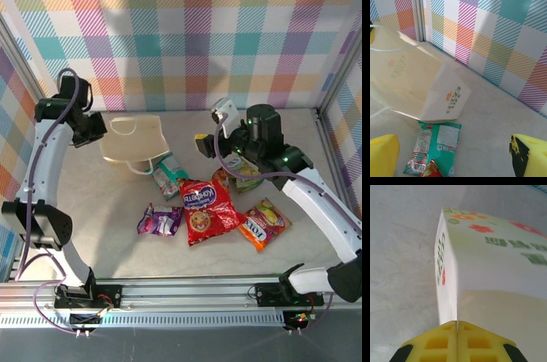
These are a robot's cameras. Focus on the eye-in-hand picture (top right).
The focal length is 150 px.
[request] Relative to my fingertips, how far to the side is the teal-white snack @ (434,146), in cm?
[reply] 4.8 centimeters left
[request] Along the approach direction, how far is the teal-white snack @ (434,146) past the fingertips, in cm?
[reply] roughly 21.7 centimeters
